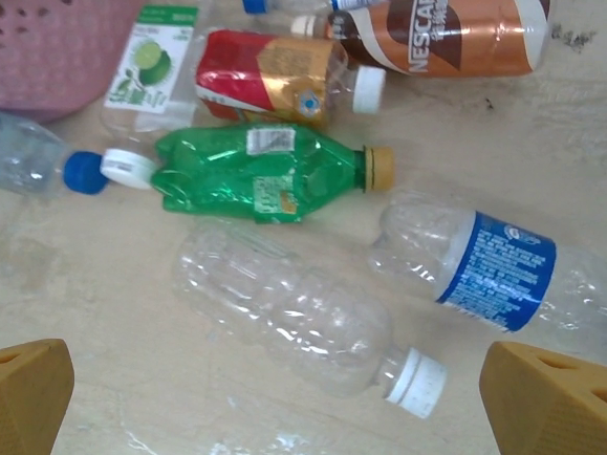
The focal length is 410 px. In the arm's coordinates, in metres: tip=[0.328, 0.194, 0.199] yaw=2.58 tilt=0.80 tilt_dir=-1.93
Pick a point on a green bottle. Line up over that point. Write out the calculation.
Green bottle: at (267, 172)
Spot straight below the gripper: (328, 351)
Error right in the picture ≈ -0.039 m
Error up in the picture ≈ 0.114 m
Picture right, in the arm's axes = (cos(yaw), sin(yaw)) = (cos(2.58), sin(2.58)) = (-0.846, 0.533)
Picture up, in the arm's axes = (-sin(yaw), cos(yaw)) = (-0.533, -0.846)
Move = error right × picture right + error up × picture up = -0.039 × (-0.846, 0.533) + 0.114 × (-0.533, -0.846) = (-0.028, -0.117) m
Goal = tip + move = (0.328, 0.194) + (-0.028, -0.117) = (0.300, 0.077) m
Length of the move = √((-0.028)² + (-0.117)²) = 0.120 m
Lined up to begin with (within 0.02 m)? 0.120 ≥ 0.02, so no
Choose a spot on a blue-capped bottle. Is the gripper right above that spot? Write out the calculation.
Blue-capped bottle: at (1, 150)
Spot straight below the gripper: (328, 351)
Error right in the picture ≈ -0.237 m
Error up in the picture ≈ 0.140 m
Picture right, in the arm's axes = (cos(yaw), sin(yaw)) = (cos(2.58), sin(2.58)) = (-0.846, 0.533)
Picture up, in the arm's axes = (-sin(yaw), cos(yaw)) = (-0.533, -0.846)
Move = error right × picture right + error up × picture up = -0.237 × (-0.846, 0.533) + 0.140 × (-0.533, -0.846) = (0.126, -0.245) m
Goal = tip + move = (0.328, 0.194) + (0.126, -0.245) = (0.454, -0.051) m
Length of the move = √(0.126² + (-0.245)²) = 0.276 m
Lined up (within 0.02 m)? 0.276 ≥ 0.02, so no
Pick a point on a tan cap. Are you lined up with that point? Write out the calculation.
Tan cap: at (378, 156)
Spot straight below the gripper: (328, 351)
Error right in the picture ≈ 0.035 m
Error up in the picture ≈ 0.118 m
Picture right, in the arm's axes = (cos(yaw), sin(yaw)) = (cos(2.58), sin(2.58)) = (-0.846, 0.533)
Picture up, in the arm's axes = (-sin(yaw), cos(yaw)) = (-0.533, -0.846)
Move = error right × picture right + error up × picture up = 0.035 × (-0.846, 0.533) + 0.118 × (-0.533, -0.846) = (-0.093, -0.081) m
Goal = tip + move = (0.328, 0.194) + (-0.093, -0.081) = (0.235, 0.113) m
Length of the move = √((-0.093)² + (-0.081)²) = 0.123 m
Lined up (within 0.02 m)? 0.123 ≥ 0.02, so no
